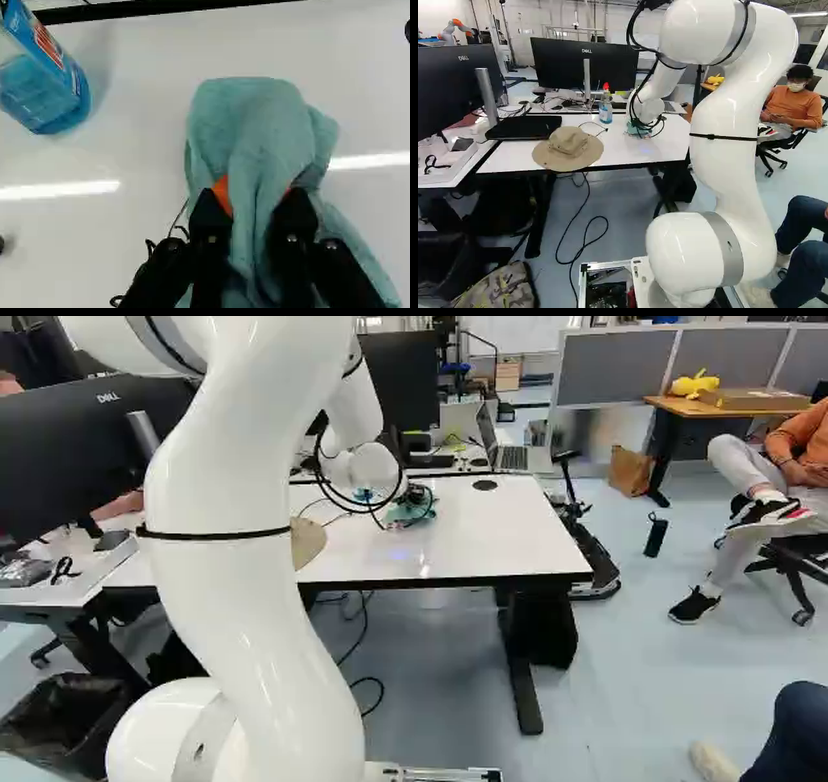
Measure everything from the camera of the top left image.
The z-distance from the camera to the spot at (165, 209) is 22.1 cm.
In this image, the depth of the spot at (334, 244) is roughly 11.7 cm.
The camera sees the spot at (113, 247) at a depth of 21.5 cm.
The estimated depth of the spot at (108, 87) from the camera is 29.2 cm.
